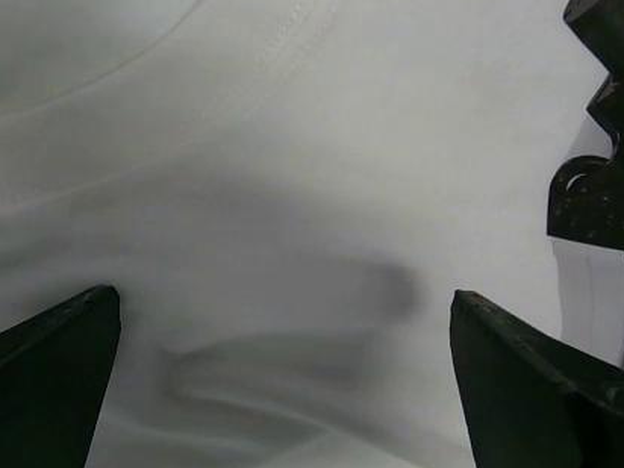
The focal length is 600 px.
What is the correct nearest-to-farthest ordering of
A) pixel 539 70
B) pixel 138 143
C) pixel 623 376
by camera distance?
pixel 623 376
pixel 138 143
pixel 539 70

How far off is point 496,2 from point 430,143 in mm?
38

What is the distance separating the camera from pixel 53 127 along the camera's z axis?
0.433 feet

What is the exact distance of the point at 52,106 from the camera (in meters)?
0.131

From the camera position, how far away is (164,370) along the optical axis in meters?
0.158

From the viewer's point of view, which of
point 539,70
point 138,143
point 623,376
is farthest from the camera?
point 539,70

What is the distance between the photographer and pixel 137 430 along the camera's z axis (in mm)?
162

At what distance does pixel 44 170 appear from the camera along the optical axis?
13.4 cm

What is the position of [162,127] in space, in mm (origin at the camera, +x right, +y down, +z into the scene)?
(-35, -25, 137)

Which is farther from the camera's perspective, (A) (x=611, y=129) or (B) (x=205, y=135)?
(A) (x=611, y=129)

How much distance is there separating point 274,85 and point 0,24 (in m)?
0.060

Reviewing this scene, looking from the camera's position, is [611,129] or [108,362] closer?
[108,362]

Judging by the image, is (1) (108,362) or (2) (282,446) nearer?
(1) (108,362)

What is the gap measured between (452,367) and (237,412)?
0.066 metres

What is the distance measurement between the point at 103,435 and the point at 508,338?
0.112m

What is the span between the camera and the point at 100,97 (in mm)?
132

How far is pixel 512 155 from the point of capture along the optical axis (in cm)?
16.4

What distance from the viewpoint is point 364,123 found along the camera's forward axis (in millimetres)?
150

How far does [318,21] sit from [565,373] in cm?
9.3

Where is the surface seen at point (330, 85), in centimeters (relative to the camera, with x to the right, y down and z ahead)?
(0.5, -3.6, 14.4)

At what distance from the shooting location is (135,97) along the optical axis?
133 mm

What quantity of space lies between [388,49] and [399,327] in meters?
0.077

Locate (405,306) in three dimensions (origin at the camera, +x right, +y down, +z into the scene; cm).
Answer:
(2.7, 2.1, 17.0)
